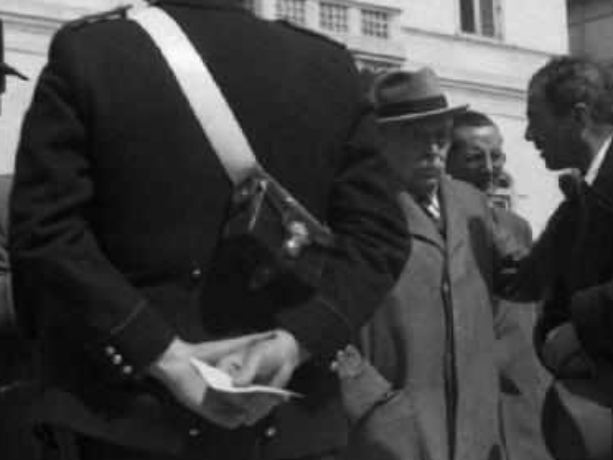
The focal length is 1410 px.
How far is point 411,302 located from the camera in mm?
4181

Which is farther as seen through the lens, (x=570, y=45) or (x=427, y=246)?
(x=570, y=45)

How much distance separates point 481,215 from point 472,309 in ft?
1.27

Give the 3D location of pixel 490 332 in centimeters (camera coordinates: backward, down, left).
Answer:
(-434, 31, -56)

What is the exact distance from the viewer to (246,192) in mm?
2707

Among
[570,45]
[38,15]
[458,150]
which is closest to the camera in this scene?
[458,150]

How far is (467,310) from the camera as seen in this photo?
4231mm

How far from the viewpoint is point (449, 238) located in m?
4.31

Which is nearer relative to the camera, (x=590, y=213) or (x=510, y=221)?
(x=590, y=213)

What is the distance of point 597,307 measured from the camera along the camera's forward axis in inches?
141

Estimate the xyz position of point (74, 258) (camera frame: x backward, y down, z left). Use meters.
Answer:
(-2.61, 0.05, 0.43)

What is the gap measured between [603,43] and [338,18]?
15751 mm

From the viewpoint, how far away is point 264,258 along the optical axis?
107 inches

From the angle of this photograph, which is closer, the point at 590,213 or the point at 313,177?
the point at 313,177

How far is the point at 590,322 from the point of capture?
360 centimetres

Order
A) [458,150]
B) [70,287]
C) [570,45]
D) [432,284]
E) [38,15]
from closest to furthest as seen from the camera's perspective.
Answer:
[70,287] < [432,284] < [458,150] < [38,15] < [570,45]

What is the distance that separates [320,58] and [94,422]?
0.88m

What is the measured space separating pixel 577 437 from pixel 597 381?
16 centimetres

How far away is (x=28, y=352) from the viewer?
4565mm

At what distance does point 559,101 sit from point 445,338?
794 millimetres

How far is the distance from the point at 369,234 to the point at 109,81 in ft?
2.03

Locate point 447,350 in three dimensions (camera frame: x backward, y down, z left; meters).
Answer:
(-4.19, 0.36, -0.42)

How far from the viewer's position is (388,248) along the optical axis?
9.60ft
